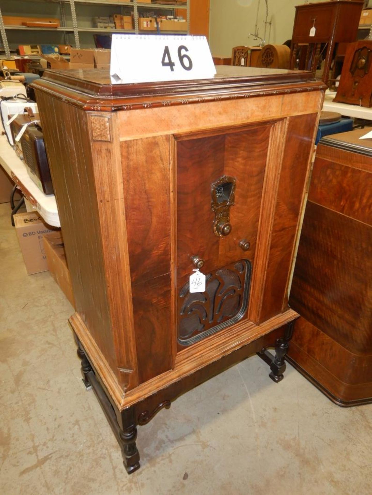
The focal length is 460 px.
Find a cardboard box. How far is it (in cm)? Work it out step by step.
Position in the image: (58, 263)
Edges: (49, 232), (73, 306)
Span in the image = √((73 − 49)² + (306 − 232)²) = 78 px
Real span ≈ 28.0 cm
Distance = focal length × real span ÷ span in the image = 460 × 28.0 ÷ 78 = 165.1 cm
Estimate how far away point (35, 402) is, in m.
1.279
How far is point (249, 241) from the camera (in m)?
1.012
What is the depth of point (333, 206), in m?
1.098
